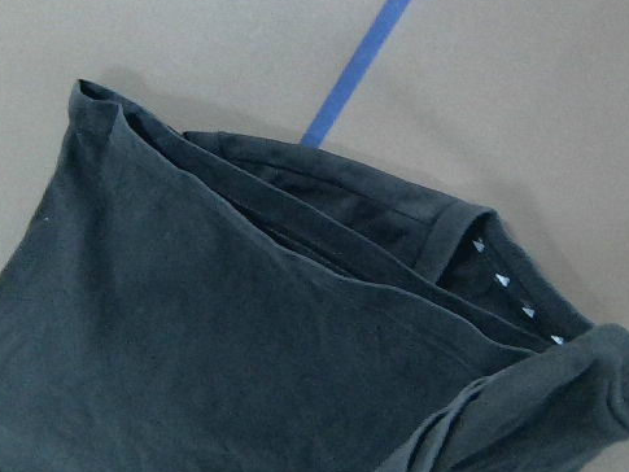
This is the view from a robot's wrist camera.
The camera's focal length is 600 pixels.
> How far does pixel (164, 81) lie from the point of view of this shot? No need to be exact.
It's roughly 32 cm from the lens.
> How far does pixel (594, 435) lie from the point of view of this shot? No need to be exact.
It's roughly 26 cm from the lens.
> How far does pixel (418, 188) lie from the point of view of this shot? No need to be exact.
It's roughly 29 cm from the lens.
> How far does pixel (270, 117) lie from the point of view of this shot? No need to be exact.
It's roughly 31 cm from the lens.
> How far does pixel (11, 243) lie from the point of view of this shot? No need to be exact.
It's roughly 36 cm from the lens.
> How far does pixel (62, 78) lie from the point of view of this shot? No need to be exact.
It's roughly 34 cm from the lens.
